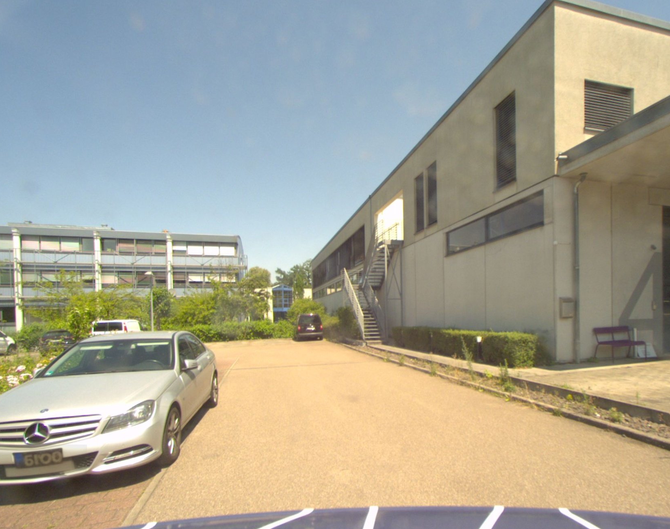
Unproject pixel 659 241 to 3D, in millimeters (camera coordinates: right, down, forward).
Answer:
(8832, -655, 9361)

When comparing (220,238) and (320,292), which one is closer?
(220,238)

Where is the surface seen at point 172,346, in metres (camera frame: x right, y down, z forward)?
(-2.34, 1.22, 5.57)

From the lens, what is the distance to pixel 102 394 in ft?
13.7

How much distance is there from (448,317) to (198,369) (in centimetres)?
1038

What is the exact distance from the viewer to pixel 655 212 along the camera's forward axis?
31.0 feet

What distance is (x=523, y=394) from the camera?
6.27 metres

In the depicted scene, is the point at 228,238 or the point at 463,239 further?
the point at 228,238

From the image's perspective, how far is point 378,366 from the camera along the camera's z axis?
12281 millimetres

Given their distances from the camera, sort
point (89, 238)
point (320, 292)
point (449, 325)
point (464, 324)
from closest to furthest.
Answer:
1. point (464, 324)
2. point (449, 325)
3. point (89, 238)
4. point (320, 292)

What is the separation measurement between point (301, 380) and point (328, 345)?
11.2 metres

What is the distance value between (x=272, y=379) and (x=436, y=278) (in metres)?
8.13

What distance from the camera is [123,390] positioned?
4219mm

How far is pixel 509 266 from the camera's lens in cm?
1044

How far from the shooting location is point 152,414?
388 cm

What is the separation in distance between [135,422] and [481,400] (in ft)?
19.2

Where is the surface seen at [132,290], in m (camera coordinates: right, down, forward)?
(-19.01, 2.74, 37.62)

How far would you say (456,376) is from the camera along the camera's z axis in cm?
866

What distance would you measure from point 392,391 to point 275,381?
3591 millimetres

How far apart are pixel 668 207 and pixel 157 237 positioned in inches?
1538

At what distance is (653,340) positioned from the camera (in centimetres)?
897

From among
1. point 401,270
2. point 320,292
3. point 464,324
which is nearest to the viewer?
point 464,324

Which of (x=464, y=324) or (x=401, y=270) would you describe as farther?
(x=401, y=270)
